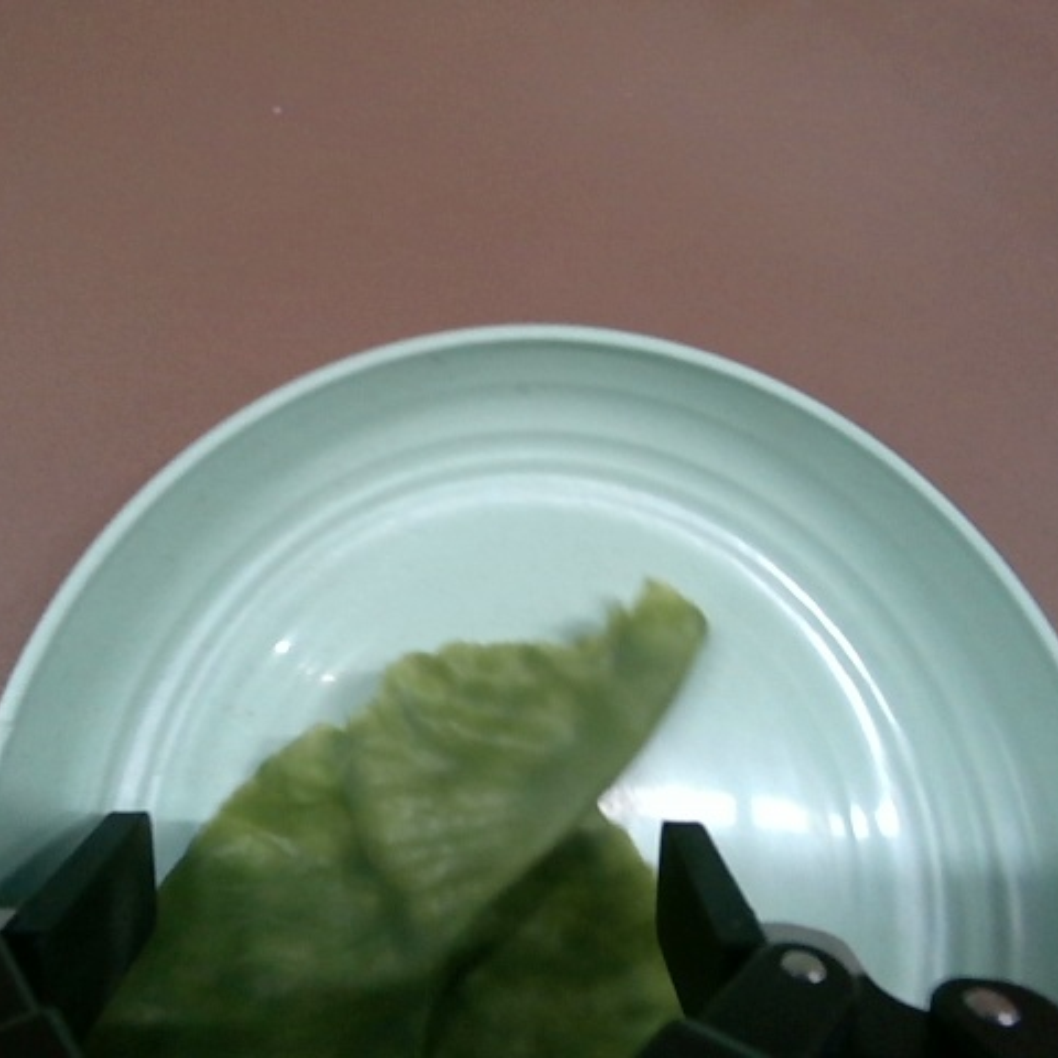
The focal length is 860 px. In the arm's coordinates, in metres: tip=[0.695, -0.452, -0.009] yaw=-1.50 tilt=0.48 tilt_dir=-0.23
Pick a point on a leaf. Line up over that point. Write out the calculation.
Leaf: at (457, 862)
Going straight down, the gripper lands at: (409, 861)
Offset right in the picture ≈ 0.007 m
Offset up in the picture ≈ 0.000 m
Picture right, in the arm's axes = (cos(yaw), sin(yaw)) = (cos(-1.50), sin(-1.50)) = (0.071, -0.997)
Picture up, in the arm's axes = (-sin(yaw), cos(yaw)) = (0.997, 0.071)
Move = offset right × picture right + offset up × picture up = 0.007 × (0.071, -0.997) + 0.000 × (0.997, 0.071) = (0.000, -0.007) m
Goal = tip + move = (0.695, -0.452) + (0.000, -0.007) = (0.695, -0.459) m
Length of the move = √(0.000² + (-0.007)²) = 0.007 m
Lined up before the move (within 0.02 m)? 0.007 < 0.02, so yes
